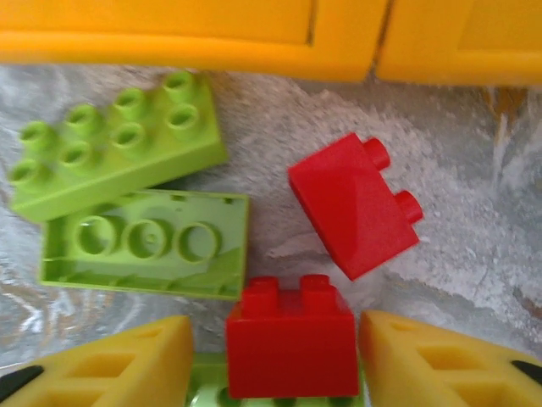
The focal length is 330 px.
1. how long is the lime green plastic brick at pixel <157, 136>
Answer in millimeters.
61 millimeters.
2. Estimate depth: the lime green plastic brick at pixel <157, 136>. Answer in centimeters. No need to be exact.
10 centimeters.
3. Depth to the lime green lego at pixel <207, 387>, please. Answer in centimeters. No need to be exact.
10 centimeters.
